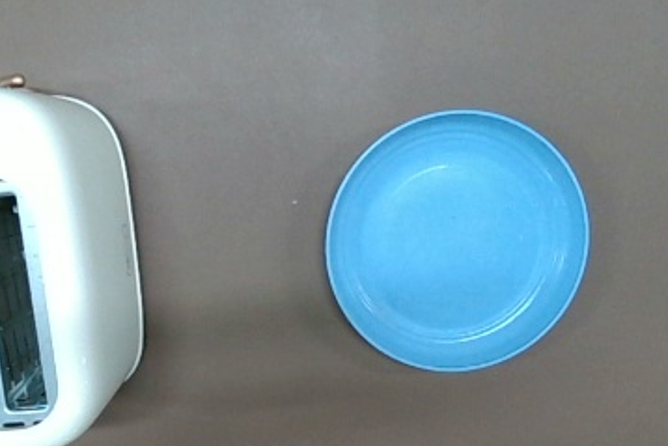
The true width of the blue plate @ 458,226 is 20 cm.
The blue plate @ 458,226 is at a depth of 56 cm.
